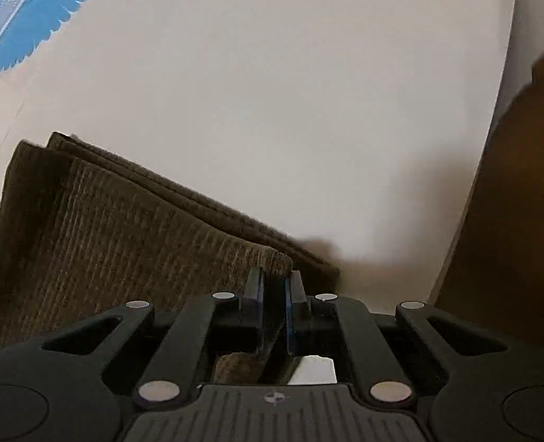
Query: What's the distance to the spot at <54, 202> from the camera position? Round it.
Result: The spot at <54, 202> sits 24cm from the camera.
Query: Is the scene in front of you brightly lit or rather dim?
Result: Rather dim
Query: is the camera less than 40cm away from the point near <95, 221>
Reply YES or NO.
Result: YES
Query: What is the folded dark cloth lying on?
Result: A white surface
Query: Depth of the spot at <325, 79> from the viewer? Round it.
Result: The spot at <325, 79> lies at roughly 23cm from the camera.
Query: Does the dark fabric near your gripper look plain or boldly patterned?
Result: Plain
